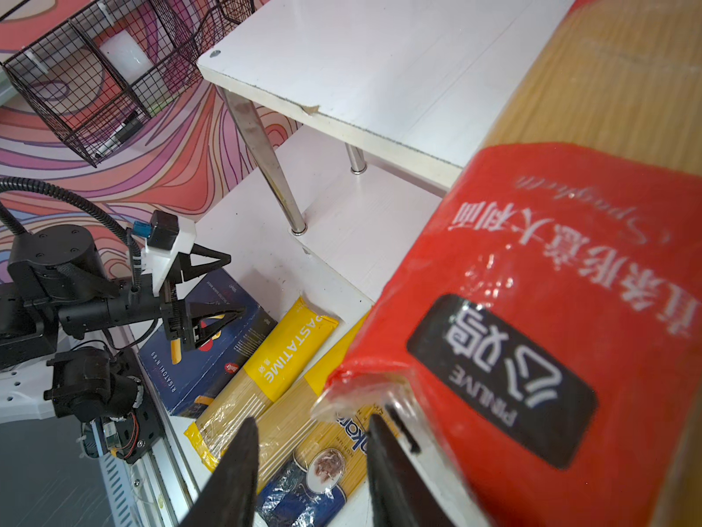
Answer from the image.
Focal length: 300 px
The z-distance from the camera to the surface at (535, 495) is 7.1 cm.
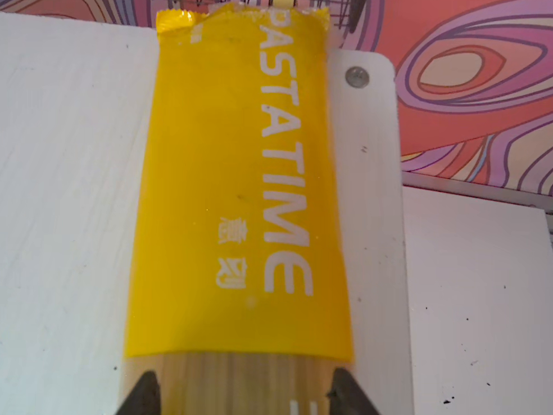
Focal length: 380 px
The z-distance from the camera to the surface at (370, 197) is 17.4 cm.
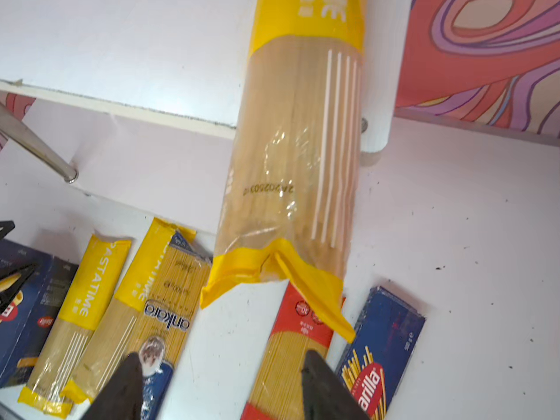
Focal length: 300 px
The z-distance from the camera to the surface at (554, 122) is 61.9 cm.
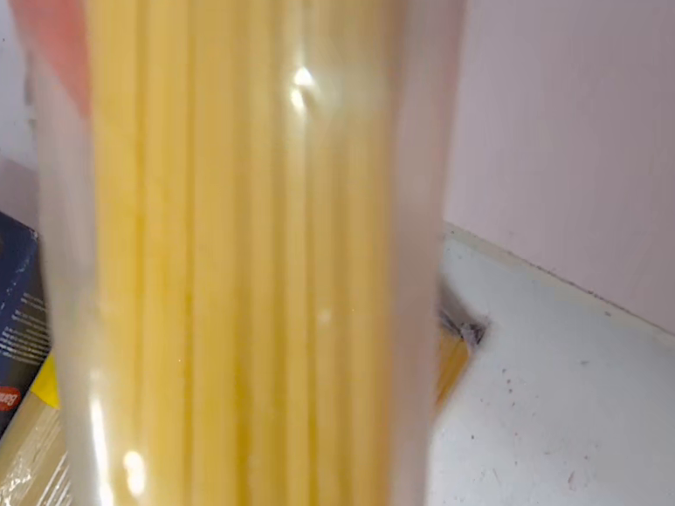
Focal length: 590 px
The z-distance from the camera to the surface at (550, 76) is 35.5 cm.
